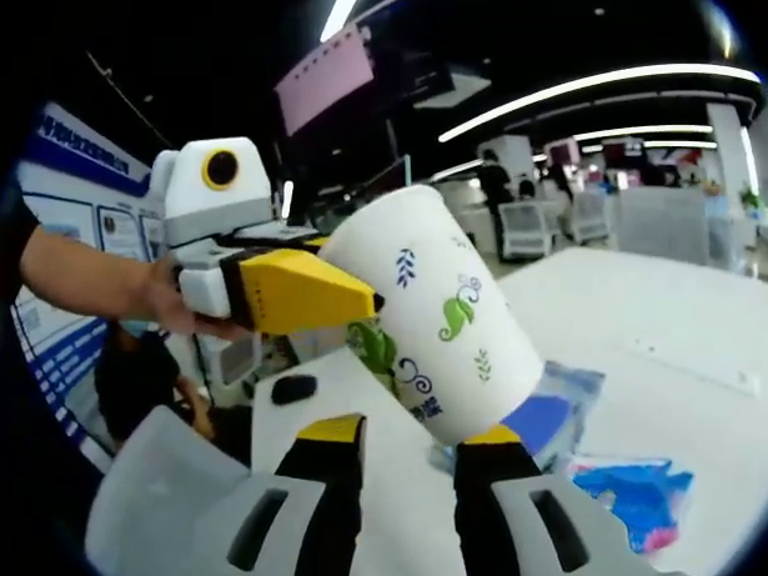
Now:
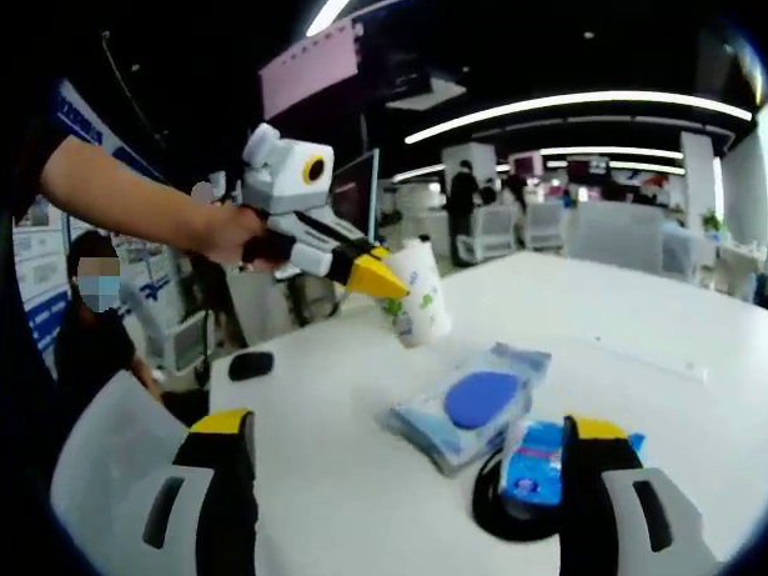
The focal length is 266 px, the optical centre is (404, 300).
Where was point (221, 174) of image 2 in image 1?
hidden
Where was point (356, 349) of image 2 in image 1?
hidden
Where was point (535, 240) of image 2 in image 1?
[583, 231]
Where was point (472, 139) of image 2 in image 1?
[505, 131]
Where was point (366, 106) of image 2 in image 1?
[390, 111]
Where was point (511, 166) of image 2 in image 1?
[547, 156]
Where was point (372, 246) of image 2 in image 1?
moved
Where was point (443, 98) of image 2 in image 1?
[469, 93]
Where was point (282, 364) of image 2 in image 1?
[326, 387]
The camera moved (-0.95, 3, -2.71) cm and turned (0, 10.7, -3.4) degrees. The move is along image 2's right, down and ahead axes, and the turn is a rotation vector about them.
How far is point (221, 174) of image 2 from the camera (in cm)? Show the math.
Match in image 1: hidden, so can't triangulate
Depth ≈ 328.8 cm
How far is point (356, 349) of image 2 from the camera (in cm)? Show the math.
Match in image 1: hidden, so can't triangulate
Depth ≈ 47.5 cm
